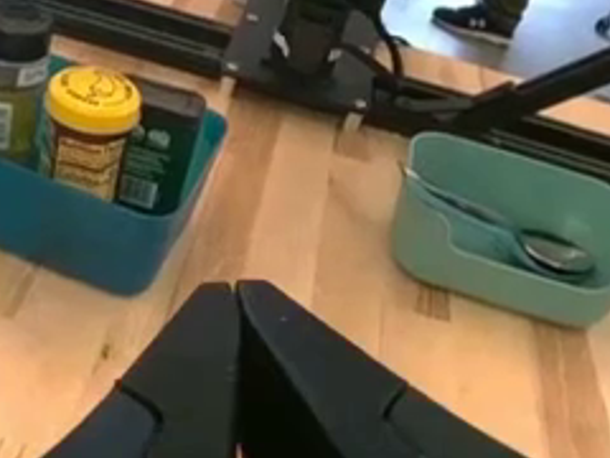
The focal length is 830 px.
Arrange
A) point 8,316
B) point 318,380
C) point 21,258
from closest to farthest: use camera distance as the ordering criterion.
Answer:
point 318,380, point 8,316, point 21,258

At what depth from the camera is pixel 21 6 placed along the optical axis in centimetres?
47.3

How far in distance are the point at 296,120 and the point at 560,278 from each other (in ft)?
0.75

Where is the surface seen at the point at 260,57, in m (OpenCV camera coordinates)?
(-0.038, -0.143, 0.685)

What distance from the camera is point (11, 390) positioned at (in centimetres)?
38.9

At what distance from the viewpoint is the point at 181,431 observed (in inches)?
2.62

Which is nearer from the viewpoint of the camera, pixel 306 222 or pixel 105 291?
pixel 105 291

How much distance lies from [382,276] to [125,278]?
17.8cm

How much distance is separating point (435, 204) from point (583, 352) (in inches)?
5.07

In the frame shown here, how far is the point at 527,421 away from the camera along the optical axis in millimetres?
486

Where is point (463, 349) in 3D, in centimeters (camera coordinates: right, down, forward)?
(9.2, 7.1, 51.8)

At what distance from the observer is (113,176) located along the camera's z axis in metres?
0.44

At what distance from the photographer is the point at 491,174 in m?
0.60

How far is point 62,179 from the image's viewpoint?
16.72 inches

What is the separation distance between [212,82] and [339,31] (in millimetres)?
112

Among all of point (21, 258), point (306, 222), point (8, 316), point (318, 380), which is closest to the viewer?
point (318, 380)

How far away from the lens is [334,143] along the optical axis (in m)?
0.66

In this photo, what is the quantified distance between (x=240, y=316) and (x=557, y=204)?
1.799 feet

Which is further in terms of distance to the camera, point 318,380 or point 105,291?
point 105,291

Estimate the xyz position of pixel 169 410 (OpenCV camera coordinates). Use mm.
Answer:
(-12, 15, 70)

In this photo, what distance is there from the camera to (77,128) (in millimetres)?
405

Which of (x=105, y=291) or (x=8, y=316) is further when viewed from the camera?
(x=105, y=291)

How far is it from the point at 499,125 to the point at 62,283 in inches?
16.63
